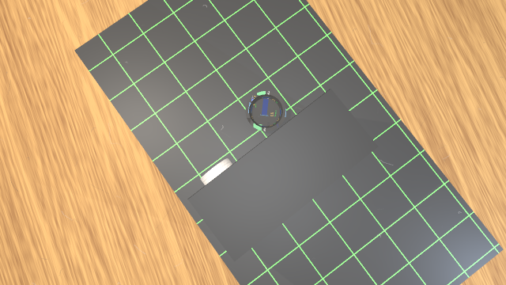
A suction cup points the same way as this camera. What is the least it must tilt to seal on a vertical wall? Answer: around 84°
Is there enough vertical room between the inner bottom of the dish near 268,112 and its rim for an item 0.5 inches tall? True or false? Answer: false
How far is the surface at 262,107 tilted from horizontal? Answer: around 0°
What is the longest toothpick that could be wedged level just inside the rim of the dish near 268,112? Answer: around 1.8 inches
